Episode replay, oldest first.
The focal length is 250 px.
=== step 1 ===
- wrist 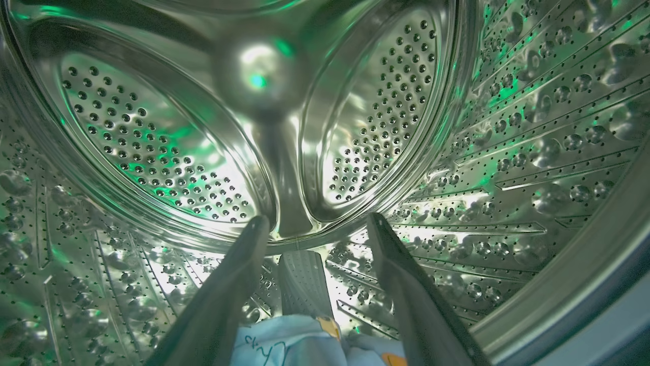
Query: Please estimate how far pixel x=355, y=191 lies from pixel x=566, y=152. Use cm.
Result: 26 centimetres
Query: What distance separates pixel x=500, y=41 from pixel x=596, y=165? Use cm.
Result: 17 centimetres
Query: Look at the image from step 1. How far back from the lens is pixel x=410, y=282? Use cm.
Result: 7 centimetres
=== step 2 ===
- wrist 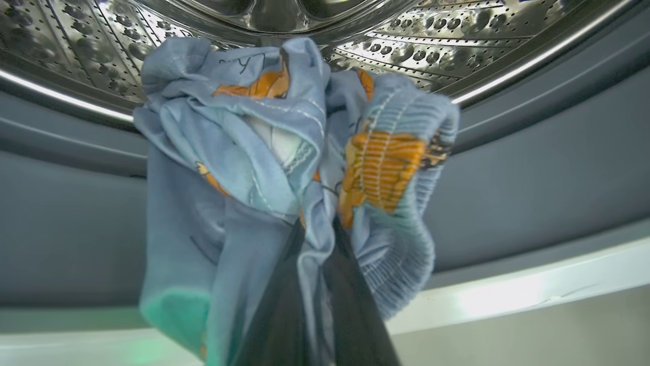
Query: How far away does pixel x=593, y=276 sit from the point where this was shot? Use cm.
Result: 13 centimetres
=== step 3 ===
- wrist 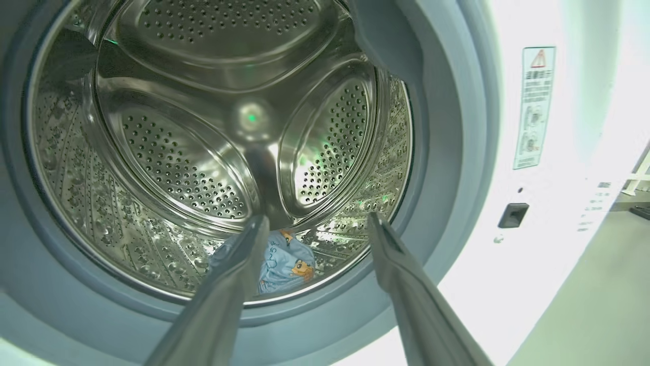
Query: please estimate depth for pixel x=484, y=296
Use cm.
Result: 23 centimetres
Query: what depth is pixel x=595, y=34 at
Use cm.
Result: 14 centimetres
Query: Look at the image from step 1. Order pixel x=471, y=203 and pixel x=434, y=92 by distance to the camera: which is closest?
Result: Pixel x=471, y=203
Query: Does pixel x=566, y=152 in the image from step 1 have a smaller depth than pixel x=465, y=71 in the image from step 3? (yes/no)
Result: No
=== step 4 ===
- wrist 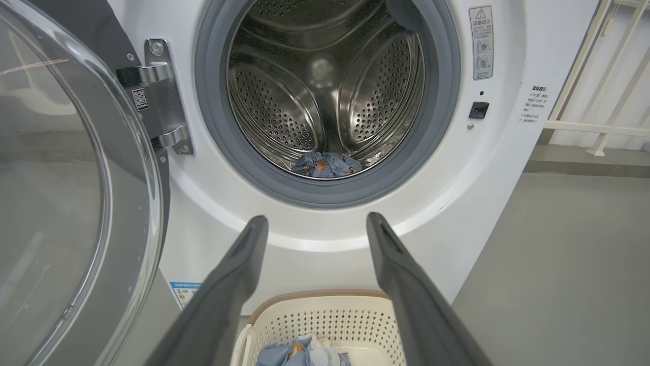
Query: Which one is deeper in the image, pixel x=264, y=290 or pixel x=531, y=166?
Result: Pixel x=531, y=166
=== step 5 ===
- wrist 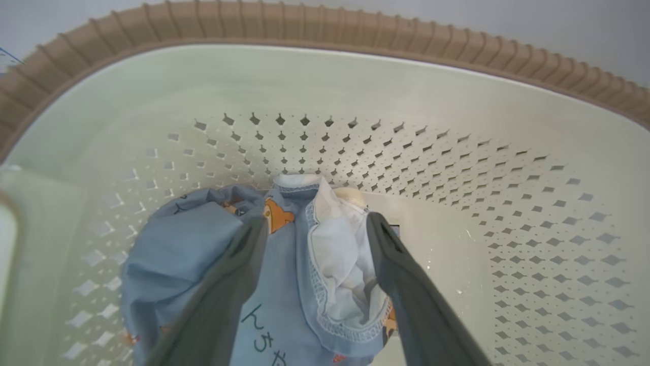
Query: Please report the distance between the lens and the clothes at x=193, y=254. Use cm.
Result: 13 centimetres
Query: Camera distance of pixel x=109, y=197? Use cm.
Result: 11 centimetres
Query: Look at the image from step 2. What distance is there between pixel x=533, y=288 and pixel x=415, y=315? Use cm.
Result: 7 centimetres
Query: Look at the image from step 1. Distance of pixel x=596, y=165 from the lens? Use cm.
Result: 19 centimetres
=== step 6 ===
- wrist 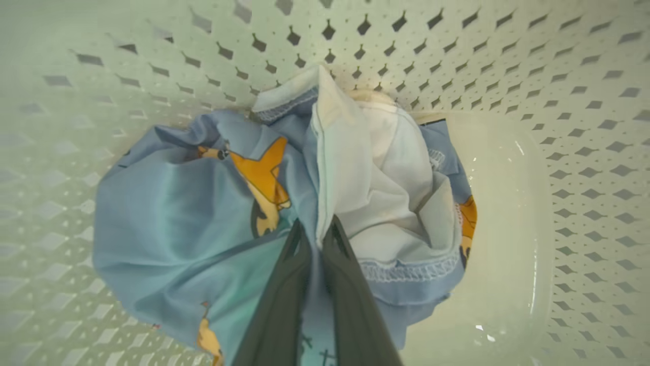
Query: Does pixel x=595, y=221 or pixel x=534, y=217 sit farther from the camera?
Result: Pixel x=534, y=217
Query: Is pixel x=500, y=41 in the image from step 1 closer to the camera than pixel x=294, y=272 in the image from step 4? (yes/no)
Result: Yes
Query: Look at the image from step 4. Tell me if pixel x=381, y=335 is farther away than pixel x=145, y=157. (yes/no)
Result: Yes
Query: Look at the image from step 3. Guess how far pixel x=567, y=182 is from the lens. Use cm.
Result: 18 centimetres
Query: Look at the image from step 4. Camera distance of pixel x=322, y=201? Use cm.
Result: 40 centimetres
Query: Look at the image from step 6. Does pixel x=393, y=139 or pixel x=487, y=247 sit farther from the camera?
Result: Pixel x=487, y=247
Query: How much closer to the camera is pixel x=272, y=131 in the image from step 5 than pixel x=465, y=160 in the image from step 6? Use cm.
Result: 4 centimetres
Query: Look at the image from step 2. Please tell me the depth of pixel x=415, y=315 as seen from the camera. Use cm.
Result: 16 centimetres
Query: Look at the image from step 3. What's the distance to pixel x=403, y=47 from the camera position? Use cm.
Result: 16 centimetres
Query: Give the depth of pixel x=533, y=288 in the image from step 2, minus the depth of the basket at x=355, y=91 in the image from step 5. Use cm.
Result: 4 centimetres
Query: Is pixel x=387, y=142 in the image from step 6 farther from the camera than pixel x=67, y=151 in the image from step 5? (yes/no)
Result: Yes
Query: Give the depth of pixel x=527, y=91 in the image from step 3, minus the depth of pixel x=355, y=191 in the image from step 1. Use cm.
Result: -26 centimetres
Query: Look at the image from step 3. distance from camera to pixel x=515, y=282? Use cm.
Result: 22 centimetres
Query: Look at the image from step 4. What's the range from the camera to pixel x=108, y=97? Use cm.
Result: 15 centimetres
